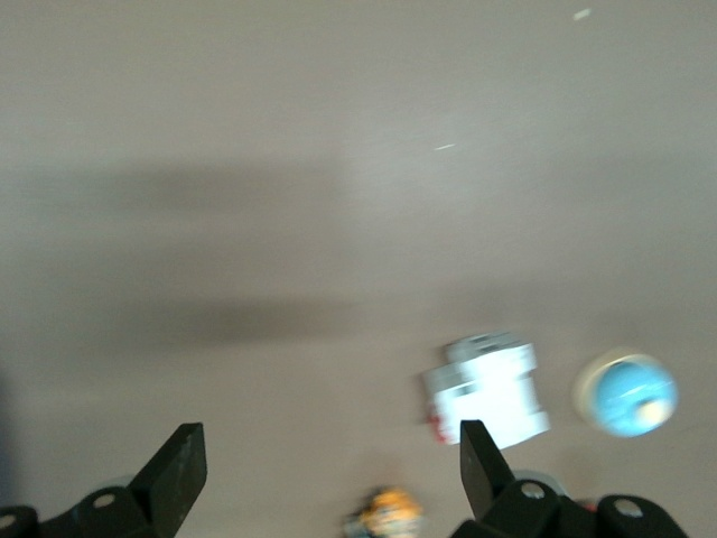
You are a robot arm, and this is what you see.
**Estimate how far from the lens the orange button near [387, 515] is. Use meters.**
About 0.330 meters.

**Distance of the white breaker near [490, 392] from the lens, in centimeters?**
About 30.6 centimeters.

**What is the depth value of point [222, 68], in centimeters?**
About 27.7 centimeters.

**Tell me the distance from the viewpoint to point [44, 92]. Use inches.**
About 10.6 inches.

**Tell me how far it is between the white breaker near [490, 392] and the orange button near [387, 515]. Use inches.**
About 5.0 inches.

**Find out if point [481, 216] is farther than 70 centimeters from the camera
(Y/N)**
N.

